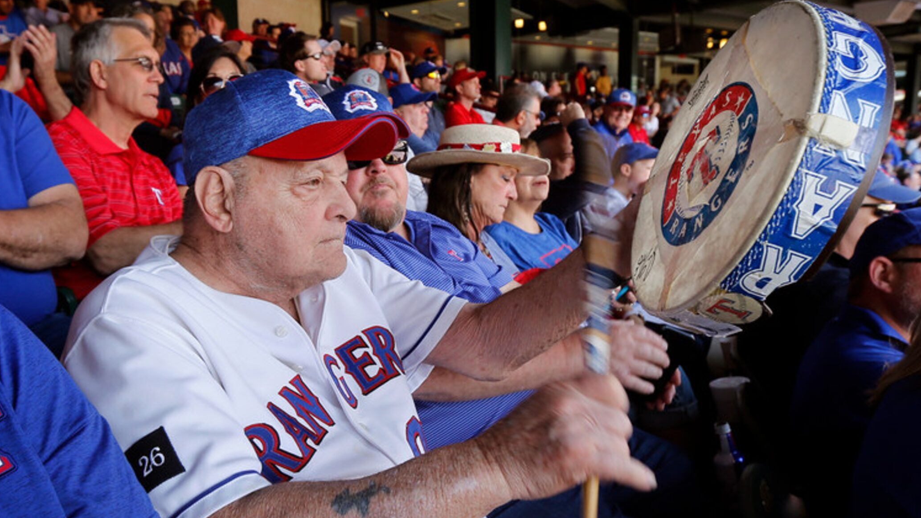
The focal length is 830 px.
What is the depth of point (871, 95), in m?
0.749
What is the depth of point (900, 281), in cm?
159.7
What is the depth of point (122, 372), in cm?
82.0
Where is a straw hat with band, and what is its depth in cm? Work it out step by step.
Position in the image: (478, 150)
Opposite edges: (409, 161), (546, 161)
Apparent span = 546 - 409 = 137 px
True span ~ 36.3 cm
Distance = focal length * true span / apparent span = 830 * 36.3 / 137 = 219.9 cm
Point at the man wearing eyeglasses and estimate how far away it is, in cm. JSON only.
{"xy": [863, 352], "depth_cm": 149.8}
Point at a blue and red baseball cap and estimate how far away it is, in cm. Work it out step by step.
Position in the image: (279, 126)
Opposite edges: (186, 123), (405, 128)
Apparent span = sqrt((405 - 186)**2 + (128 - 123)**2) = 219 px
True span ~ 27.3 cm
Distance = focal length * true span / apparent span = 830 * 27.3 / 219 = 103.5 cm
